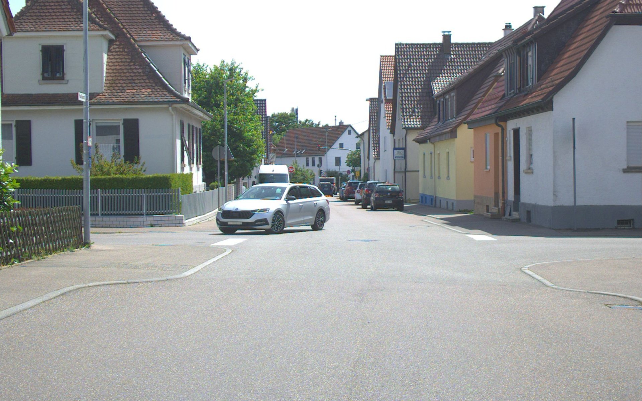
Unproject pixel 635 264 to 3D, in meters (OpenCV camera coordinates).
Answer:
(6.09, 1.29, 22.06)

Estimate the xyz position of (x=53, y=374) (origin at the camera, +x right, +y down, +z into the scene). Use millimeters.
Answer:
(-2096, 1397, 9057)

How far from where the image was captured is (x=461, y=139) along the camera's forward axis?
55.2m

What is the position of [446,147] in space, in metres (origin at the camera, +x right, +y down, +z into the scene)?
(6.80, -2.61, 60.88)

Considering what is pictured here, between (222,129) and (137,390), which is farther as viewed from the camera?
(222,129)

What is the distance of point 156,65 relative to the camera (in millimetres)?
43283

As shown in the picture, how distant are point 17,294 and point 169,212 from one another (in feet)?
75.4

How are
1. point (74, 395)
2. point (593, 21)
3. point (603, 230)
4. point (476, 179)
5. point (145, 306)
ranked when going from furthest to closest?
1. point (476, 179)
2. point (593, 21)
3. point (603, 230)
4. point (145, 306)
5. point (74, 395)

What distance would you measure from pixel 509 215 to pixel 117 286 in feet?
91.1

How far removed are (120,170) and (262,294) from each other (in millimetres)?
24717

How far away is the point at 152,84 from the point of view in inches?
1685

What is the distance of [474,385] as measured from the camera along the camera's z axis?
864 centimetres

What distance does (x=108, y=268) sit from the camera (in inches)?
719

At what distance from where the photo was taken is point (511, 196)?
4191cm

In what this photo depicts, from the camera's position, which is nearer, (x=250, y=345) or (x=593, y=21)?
(x=250, y=345)

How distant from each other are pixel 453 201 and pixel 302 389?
50746mm

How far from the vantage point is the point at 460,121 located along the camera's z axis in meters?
57.5

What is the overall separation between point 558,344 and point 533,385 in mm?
2367

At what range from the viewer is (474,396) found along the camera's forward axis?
825 centimetres

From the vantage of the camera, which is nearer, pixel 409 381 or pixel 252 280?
pixel 409 381

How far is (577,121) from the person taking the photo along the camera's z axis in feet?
110

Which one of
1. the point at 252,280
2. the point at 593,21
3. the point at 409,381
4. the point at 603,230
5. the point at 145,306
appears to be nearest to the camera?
the point at 409,381

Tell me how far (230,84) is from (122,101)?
22.7 m
